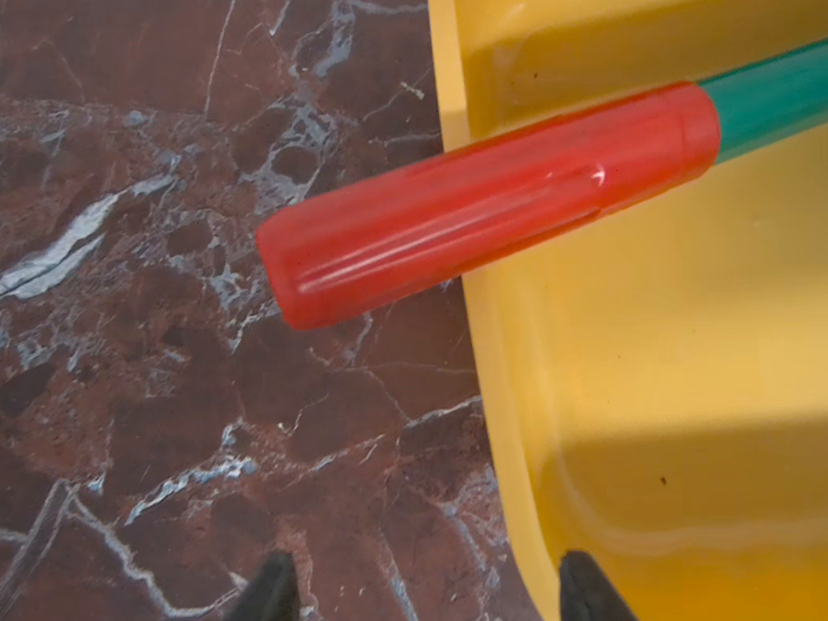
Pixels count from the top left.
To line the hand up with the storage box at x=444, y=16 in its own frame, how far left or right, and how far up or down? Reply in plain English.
Shift 0.5 cm right and 8.2 cm up.

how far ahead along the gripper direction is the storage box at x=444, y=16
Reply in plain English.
10.7 cm more.

